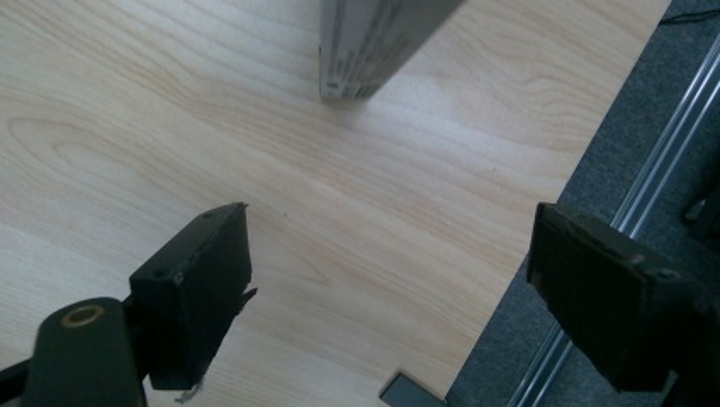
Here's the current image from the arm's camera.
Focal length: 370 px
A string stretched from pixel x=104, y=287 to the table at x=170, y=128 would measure 9.0 cm.
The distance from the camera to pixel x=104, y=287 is 19.1 cm.
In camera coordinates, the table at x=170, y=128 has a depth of 18.5 cm.
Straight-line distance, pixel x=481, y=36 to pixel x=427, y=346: 18.0 cm.
